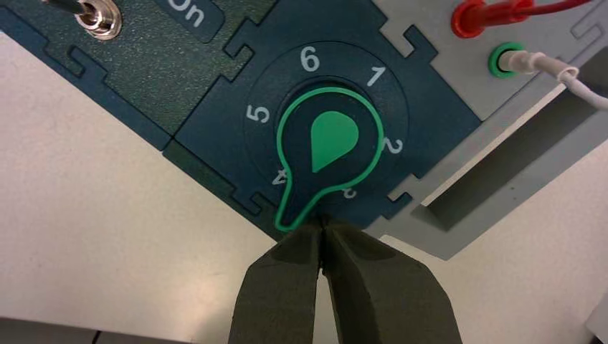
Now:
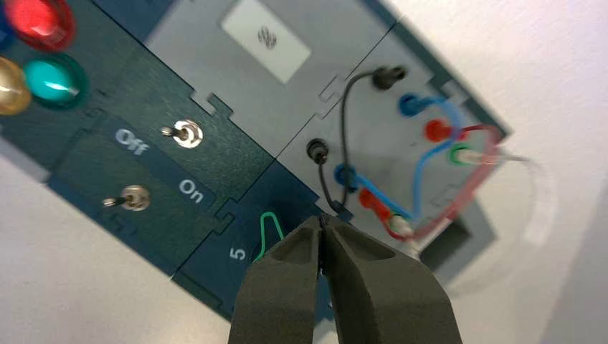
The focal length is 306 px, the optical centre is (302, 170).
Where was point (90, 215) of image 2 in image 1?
[33, 50]
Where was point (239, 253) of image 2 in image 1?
[261, 113]
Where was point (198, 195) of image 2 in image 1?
[198, 13]
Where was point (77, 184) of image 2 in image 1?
out of view
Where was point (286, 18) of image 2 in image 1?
out of view
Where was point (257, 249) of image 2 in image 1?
[287, 106]
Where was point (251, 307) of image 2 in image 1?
on the gripper
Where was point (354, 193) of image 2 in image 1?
[446, 10]
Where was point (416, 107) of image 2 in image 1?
out of view
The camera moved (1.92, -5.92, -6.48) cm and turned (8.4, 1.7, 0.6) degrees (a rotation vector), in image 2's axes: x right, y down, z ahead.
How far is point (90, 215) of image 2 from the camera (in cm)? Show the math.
In image 1: (33, 50)
Lens distortion: small
Corrected for the turn = (33, 50) rotated by (-8.4, -1.7, -0.6) degrees = (28, 100)
Parallax in y = 100 - 215 = -115 px
Pixels from centre = 100 - 170 = -70 px
Depth = (focal length × move down - pixels from centre × move ahead) / parallax = (306 × (-5.92) - (-70) × (-6.48)) / (-115) = (-1811.52 - 453.6) / (-115) = -2265.12 / (-115) = 19.7 cm
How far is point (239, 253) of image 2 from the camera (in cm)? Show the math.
In image 1: (261, 113)
Lens distortion: small
Corrected for the turn = (261, 113) rotated by (-8.4, -1.7, -0.6) degrees = (252, 159)
Parallax in y = 159 - 253 = -94 px
Pixels from centre = 159 - 170 = -11 px
Depth = (focal length × move down - pixels from centre × move ahead) / parallax = (306 × (-5.92) - (-11) × (-6.48)) / (-94) = (-1811.52 - 71.28) / (-94) = -1882.8 / (-94) = 20.0 cm
